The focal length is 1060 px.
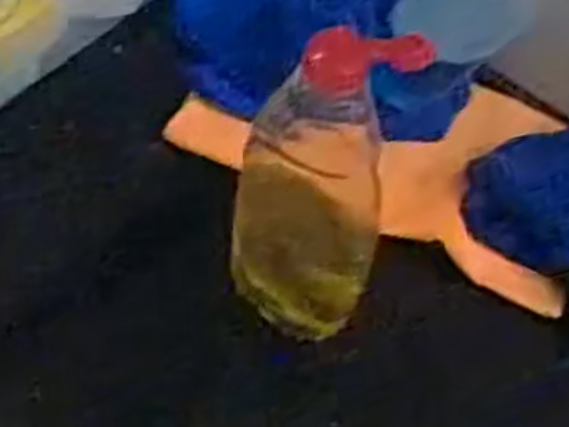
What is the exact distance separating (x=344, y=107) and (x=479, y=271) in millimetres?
219

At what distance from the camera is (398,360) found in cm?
70.7

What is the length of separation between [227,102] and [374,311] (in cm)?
17.3

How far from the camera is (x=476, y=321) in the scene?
68.6 centimetres

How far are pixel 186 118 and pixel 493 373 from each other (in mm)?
262

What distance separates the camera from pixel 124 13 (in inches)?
30.39

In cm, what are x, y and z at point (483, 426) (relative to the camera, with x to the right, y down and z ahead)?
(13.0, 13.9, 69.6)

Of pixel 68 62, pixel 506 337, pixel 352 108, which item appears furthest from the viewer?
pixel 68 62

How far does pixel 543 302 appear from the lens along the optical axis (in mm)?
665

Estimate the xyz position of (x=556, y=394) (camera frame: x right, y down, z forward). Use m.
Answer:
(0.174, 0.116, 0.681)

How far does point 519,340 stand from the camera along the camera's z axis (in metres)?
0.679

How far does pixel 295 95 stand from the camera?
0.515m

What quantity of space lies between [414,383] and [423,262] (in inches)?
3.25

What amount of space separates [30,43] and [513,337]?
37.9cm

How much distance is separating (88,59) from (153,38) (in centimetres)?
5.0

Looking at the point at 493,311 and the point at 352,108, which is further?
the point at 493,311

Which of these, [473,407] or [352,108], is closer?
[352,108]

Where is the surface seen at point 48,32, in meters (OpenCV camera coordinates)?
(-0.164, -0.126, 0.734)

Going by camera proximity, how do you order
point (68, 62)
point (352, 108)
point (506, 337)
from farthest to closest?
1. point (68, 62)
2. point (506, 337)
3. point (352, 108)

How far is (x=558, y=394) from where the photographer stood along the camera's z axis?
68.1cm

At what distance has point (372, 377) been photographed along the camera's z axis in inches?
28.17

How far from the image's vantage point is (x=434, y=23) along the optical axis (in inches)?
27.34

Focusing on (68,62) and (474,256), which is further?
(68,62)
